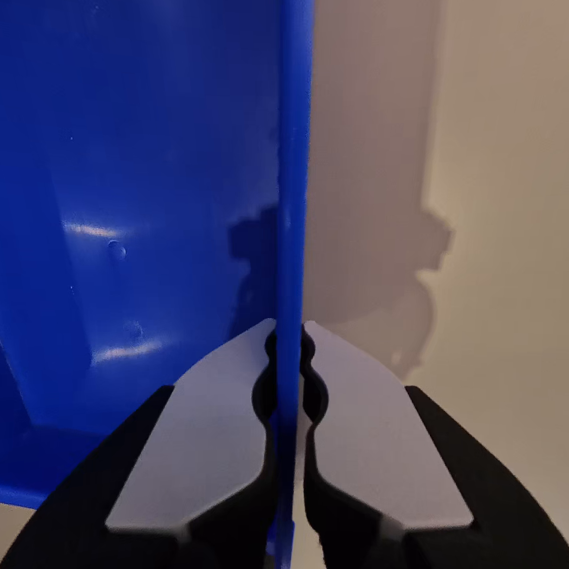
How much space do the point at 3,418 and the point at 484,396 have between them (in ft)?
0.933

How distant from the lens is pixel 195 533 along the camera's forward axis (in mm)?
58

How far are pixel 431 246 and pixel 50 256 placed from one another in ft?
0.616

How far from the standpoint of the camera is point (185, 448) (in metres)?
0.075

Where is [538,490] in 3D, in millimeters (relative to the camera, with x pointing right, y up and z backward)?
(148, -122, -194)

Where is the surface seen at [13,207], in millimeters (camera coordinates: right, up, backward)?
(-132, 33, -196)

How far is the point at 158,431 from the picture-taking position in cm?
7.9

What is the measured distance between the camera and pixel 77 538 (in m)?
0.056

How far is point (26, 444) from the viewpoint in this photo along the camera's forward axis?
0.767 feet

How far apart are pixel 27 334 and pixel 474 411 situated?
0.257 meters

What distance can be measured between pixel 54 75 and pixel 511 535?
0.703 feet

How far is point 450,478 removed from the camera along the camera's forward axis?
0.066 meters

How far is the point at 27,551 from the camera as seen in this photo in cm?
5.5

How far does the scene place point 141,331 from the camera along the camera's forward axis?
0.674 ft

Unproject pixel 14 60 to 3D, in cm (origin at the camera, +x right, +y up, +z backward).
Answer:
(-10.9, 8.6, -17.4)

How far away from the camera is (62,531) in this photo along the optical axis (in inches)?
2.27
